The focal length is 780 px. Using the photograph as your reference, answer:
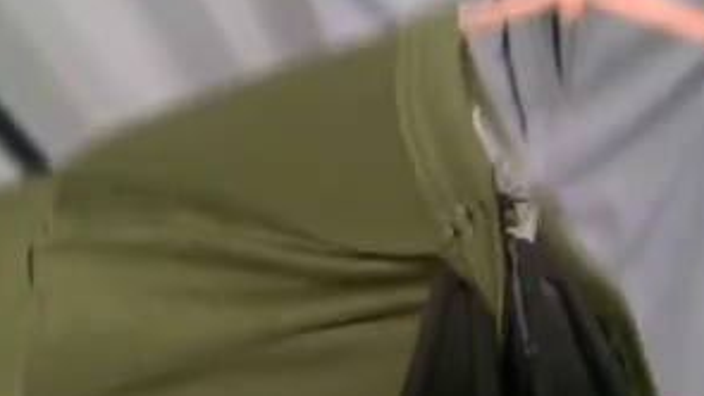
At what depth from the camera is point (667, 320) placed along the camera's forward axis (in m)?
0.749

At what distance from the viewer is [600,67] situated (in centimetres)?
55.9

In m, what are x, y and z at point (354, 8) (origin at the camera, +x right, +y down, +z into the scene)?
(0.005, -0.163, 0.696)

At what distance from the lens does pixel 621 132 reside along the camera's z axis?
0.593 meters

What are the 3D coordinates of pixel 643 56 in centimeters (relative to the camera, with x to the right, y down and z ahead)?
(20.1, -9.8, 52.7)

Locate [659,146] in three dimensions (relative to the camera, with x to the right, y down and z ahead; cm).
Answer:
(23.8, -4.0, 58.3)

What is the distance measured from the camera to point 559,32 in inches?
21.71

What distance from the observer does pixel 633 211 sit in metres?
0.659

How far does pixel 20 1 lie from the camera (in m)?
1.175

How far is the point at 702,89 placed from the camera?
522mm

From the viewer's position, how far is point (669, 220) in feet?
2.104

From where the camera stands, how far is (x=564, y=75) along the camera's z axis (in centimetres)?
58.8
